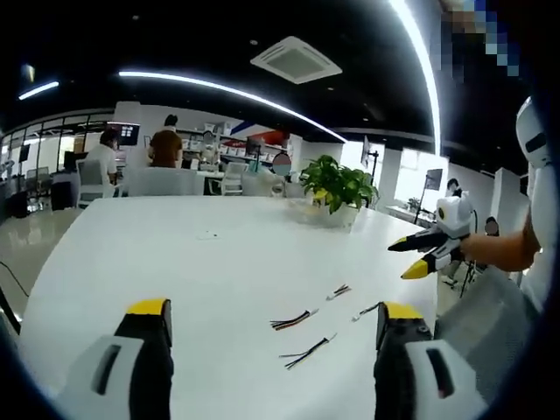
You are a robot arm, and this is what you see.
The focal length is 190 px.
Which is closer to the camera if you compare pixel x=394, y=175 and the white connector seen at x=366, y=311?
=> The white connector seen at x=366, y=311.
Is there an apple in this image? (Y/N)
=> N.
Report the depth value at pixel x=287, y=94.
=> ~11.5 feet.
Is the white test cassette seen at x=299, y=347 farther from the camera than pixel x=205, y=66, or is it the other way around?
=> I can't see the white test cassette here.
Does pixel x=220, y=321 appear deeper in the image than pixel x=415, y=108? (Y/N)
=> N.
